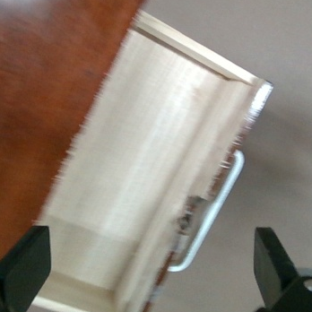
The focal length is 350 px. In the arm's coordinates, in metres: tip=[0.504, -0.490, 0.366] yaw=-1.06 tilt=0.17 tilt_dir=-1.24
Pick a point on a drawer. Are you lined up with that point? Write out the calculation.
Drawer: pixel (144, 163)
Where the gripper would land: (130, 143)
Offset right in the image ~ 0.015 m
Offset up in the image ~ -0.024 m
Image right, in the arm's axes = (cos(yaw), sin(yaw)) = (cos(-1.06), sin(-1.06)) = (0.489, -0.872)
Image up, in the arm's axes = (-sin(yaw), cos(yaw)) = (0.872, 0.489)
Move = offset right * image right + offset up * image up = 0.015 * (0.489, -0.872) + (-0.024) * (0.872, 0.489) = (-0.014, -0.025) m
Goal = tip + move = (0.504, -0.490) + (-0.014, -0.025) = (0.490, -0.515) m
Length of the move = sqrt((-0.014)**2 + (-0.025)**2) = 0.029 m
Lined up (within 0.02 m)? 0.029 >= 0.02, so no
